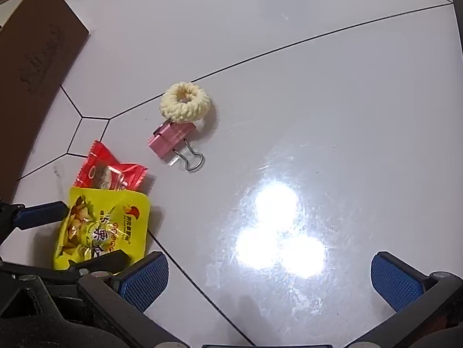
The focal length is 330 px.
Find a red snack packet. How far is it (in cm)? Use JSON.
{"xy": [101, 171], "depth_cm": 27.3}
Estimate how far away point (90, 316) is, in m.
0.07
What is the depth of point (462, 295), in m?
0.08
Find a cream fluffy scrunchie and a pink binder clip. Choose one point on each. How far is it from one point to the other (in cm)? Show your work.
Cream fluffy scrunchie: at (184, 105), depth ≈ 25.5 cm
Pink binder clip: at (170, 133), depth ≈ 26.7 cm
Offset in the image plane ≈ 2.6 cm
Depth offset = 26.7 - 25.5 = 1.2 cm
Straight-line distance = √(offset in the image plane² + depth offset²) = √(2.6² + 1.2²) = 2.9 cm
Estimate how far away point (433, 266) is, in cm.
20.6
